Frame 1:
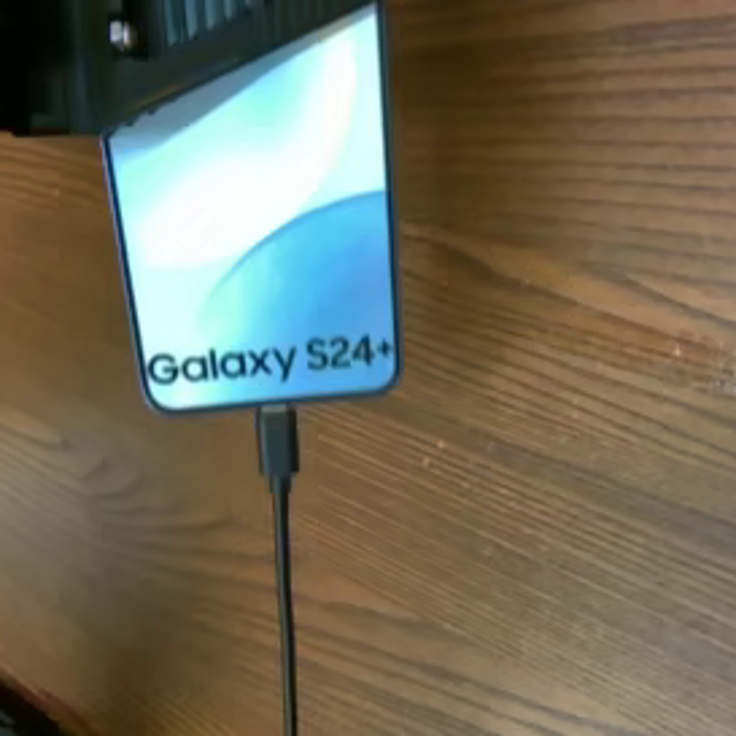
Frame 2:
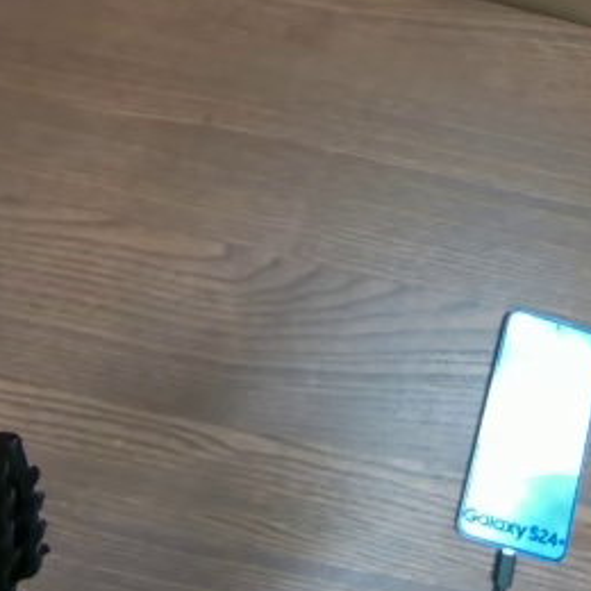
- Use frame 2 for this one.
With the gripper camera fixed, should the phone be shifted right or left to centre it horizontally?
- Left
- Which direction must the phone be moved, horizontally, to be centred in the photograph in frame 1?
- Right
